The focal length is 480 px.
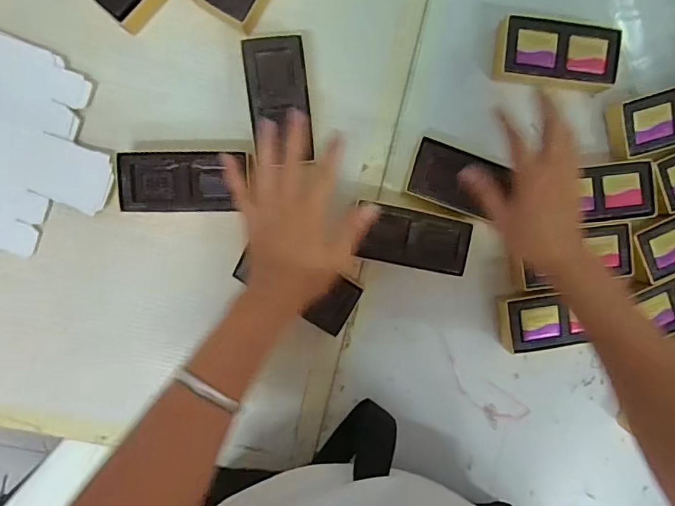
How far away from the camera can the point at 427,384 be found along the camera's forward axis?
493mm

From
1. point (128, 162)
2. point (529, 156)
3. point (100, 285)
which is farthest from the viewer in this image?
point (100, 285)

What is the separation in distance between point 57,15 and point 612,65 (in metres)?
0.512

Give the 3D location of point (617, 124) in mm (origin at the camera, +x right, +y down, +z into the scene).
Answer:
(275, -126, 444)

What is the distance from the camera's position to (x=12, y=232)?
18.22 inches

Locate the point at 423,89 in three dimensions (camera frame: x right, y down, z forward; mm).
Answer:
(87, -161, 462)

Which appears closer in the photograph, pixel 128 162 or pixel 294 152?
pixel 294 152

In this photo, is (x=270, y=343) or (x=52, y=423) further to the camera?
(x=52, y=423)

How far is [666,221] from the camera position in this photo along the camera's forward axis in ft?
1.476

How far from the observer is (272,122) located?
0.387 metres

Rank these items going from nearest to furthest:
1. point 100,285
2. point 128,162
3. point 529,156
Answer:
point 529,156
point 128,162
point 100,285

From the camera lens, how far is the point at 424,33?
46.0cm

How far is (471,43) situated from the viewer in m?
0.463

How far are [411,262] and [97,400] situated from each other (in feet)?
1.107

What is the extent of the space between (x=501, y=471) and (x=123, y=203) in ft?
1.508

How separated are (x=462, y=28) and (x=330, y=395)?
390 millimetres

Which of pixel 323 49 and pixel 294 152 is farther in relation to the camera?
pixel 323 49

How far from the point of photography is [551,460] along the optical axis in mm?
500

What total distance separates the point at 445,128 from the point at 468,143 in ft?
0.087

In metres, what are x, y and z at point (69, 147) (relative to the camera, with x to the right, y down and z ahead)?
(-0.241, -0.096, 0.454)

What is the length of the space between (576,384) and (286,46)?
44.8 centimetres

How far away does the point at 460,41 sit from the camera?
46.3cm

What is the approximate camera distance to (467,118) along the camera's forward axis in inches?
18.15
